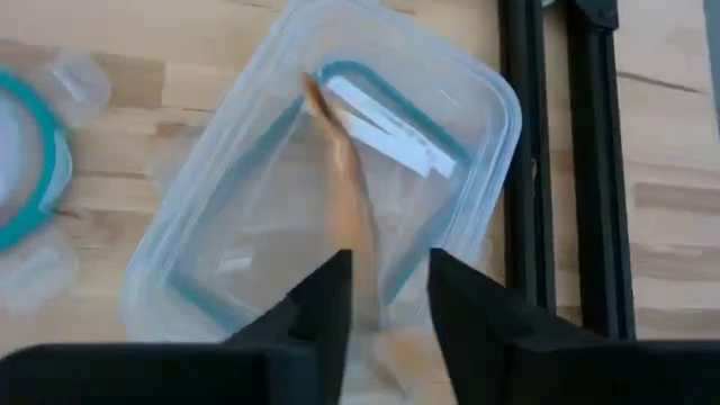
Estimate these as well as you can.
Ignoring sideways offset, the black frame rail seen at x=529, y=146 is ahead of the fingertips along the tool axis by thirteen centimetres.
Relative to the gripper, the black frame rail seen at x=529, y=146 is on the right.
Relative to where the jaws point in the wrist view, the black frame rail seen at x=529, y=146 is one centimetre up.
